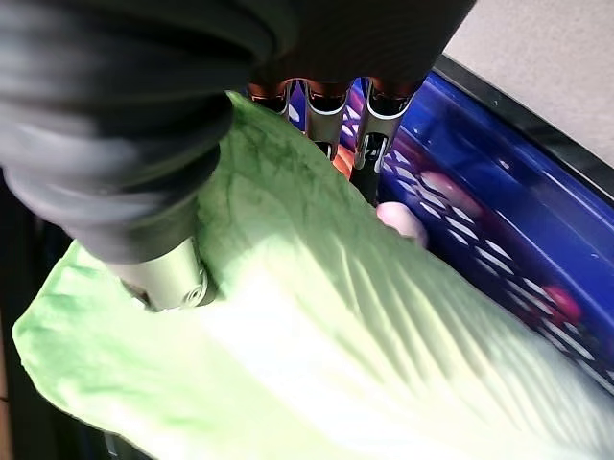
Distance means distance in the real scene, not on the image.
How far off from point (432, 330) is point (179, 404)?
9.4 cm

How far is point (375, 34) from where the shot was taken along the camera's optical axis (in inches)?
2.73

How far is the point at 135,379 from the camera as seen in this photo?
0.349 feet

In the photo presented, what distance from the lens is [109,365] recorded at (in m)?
0.108

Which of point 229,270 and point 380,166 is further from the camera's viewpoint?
point 380,166

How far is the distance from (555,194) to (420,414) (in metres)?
0.135

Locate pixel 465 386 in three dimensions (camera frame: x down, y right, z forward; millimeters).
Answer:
(52, 62, 110)

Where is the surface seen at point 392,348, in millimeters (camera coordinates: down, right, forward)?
(37, 35, 106)

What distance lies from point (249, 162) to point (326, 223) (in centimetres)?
3.4

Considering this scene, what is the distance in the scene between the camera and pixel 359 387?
0.107 meters

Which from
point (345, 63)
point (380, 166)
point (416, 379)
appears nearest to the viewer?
point (345, 63)

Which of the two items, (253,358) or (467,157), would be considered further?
(467,157)

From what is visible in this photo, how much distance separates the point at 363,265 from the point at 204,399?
0.074 metres

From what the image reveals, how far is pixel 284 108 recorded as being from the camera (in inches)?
4.75

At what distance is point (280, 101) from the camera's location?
0.116 m

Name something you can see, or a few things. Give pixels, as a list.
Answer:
- napa cabbage (317, 317)

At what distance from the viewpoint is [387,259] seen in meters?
0.113

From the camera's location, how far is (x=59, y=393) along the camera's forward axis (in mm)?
105
